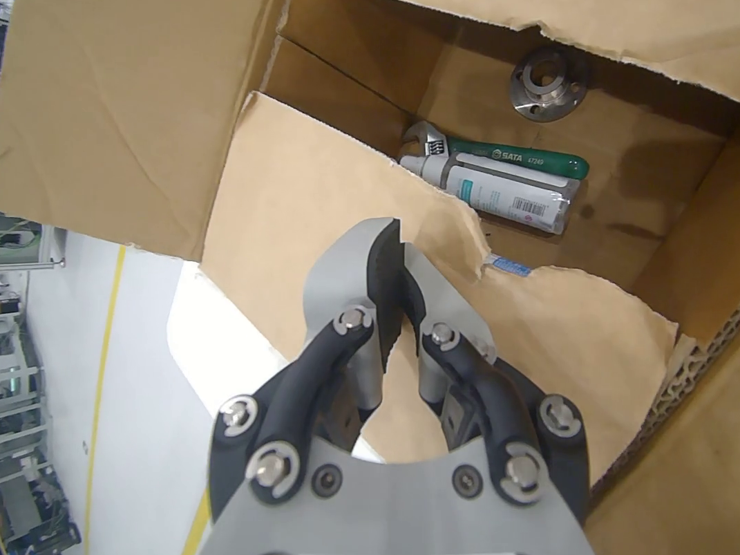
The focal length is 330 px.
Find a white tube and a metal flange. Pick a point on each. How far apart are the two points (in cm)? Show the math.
White tube: at (511, 200), depth ~ 22.9 cm
Metal flange: at (548, 84), depth ~ 24.3 cm
Difference in the image plane ~ 9.5 cm
Depth difference = 24.3 - 22.9 = 1.4 cm
Total distance = sqrt(difference in the image plane**2 + depth difference**2) = sqrt(9.5**2 + 1.4**2) = 9.6 cm
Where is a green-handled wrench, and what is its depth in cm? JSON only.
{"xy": [524, 157], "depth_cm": 24.9}
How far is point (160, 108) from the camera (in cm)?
17.4
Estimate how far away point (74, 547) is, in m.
3.242
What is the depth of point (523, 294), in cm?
11.3
